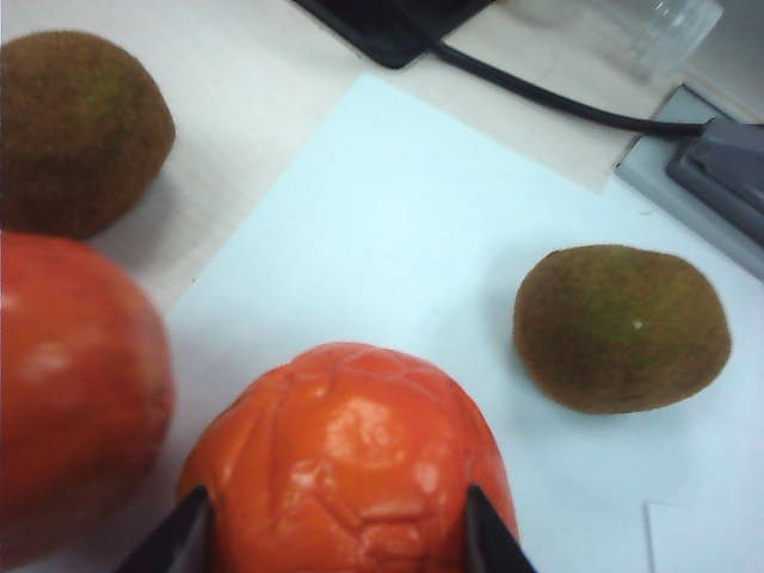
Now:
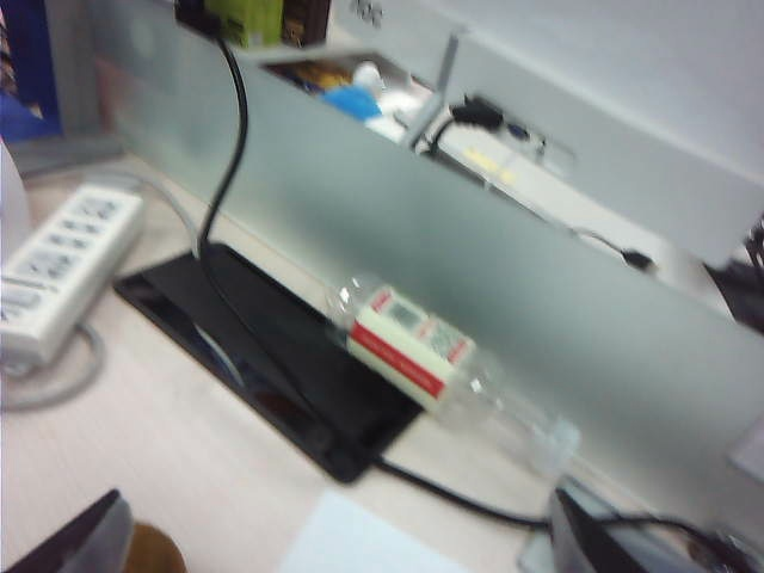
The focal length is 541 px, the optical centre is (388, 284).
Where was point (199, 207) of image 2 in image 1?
out of view
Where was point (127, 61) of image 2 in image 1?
out of view
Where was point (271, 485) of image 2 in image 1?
[289, 59]
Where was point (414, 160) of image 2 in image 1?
out of view
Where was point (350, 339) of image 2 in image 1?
out of view
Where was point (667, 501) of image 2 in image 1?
out of view
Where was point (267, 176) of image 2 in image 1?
out of view
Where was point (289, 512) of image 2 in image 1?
[317, 91]
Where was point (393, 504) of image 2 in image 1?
[455, 96]
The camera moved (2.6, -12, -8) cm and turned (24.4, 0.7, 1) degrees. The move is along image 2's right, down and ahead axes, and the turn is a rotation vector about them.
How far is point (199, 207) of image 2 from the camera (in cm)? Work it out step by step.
Same point in image 1: out of view, so can't triangulate
Depth ≈ 57.5 cm
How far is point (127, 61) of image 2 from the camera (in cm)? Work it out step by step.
Same point in image 1: out of view, so can't triangulate
Depth ≈ 56.5 cm
